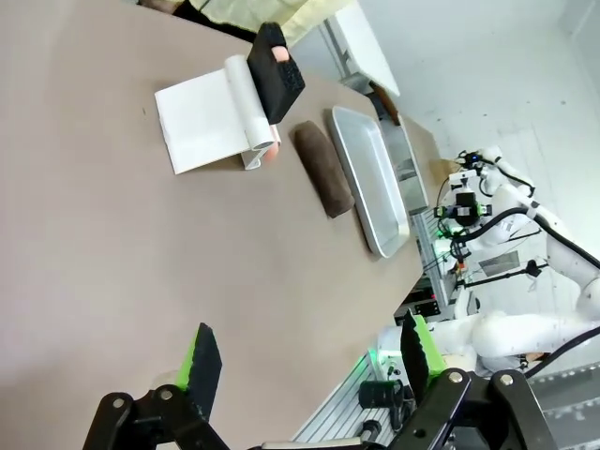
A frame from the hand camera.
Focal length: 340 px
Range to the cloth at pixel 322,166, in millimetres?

The camera is 584 mm from the cloth at pixel 322,166.

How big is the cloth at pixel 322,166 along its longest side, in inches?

Roughly 7.2 in.

